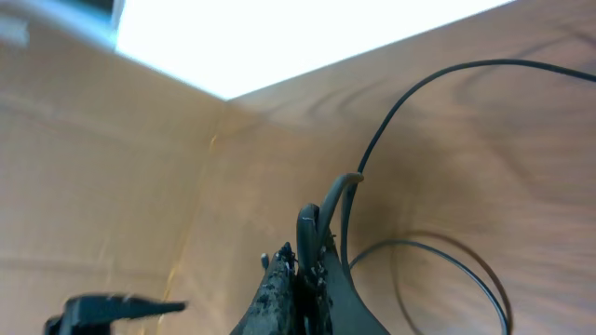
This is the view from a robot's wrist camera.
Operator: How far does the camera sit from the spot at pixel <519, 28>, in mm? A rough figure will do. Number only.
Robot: 318
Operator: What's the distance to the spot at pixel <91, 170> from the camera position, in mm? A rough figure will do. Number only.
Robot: 825
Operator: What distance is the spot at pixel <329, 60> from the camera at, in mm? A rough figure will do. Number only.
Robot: 570
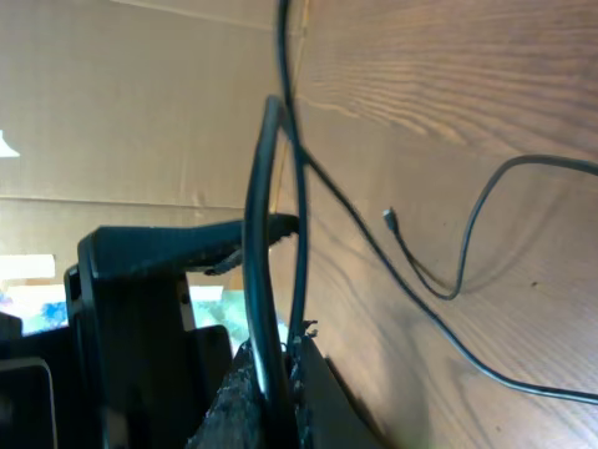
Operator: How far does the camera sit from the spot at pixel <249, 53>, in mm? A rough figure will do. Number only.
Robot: 796
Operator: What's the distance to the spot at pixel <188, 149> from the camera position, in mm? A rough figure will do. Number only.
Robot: 822
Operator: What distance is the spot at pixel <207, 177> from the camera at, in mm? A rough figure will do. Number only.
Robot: 858
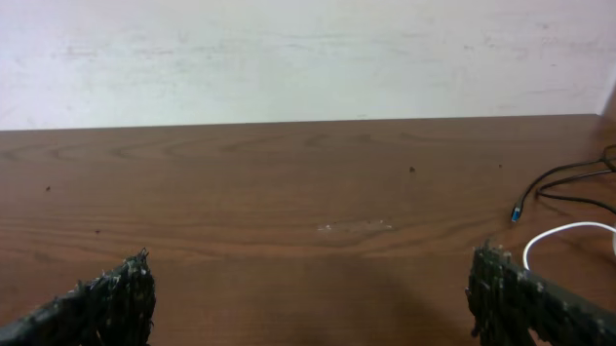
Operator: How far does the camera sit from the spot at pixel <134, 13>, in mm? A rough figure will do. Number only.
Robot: 510
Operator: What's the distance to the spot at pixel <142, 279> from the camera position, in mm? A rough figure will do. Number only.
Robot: 91
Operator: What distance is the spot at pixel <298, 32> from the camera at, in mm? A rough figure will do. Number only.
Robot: 530
